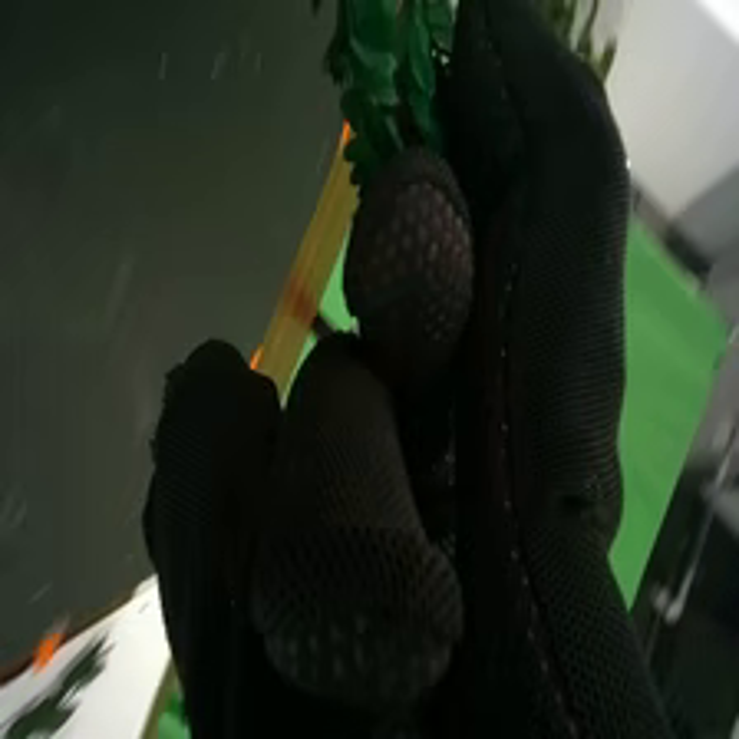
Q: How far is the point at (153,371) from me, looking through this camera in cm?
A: 20.3 cm
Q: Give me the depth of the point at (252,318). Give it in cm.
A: 29.6 cm
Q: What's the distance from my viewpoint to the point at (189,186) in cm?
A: 18.1 cm
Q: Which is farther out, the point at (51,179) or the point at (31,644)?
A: the point at (31,644)
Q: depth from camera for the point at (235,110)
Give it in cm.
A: 19.2 cm
